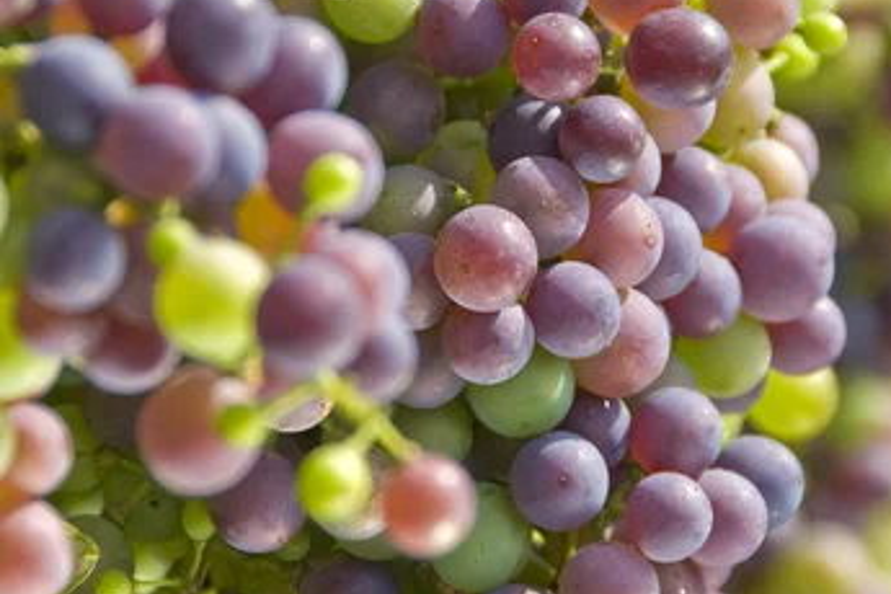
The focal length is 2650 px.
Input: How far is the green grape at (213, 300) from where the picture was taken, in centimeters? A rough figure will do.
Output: 29
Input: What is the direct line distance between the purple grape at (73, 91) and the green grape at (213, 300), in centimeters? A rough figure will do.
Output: 3
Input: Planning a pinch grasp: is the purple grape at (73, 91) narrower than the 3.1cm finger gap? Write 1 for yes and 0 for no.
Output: 1
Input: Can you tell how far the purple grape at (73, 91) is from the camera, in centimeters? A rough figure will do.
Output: 30
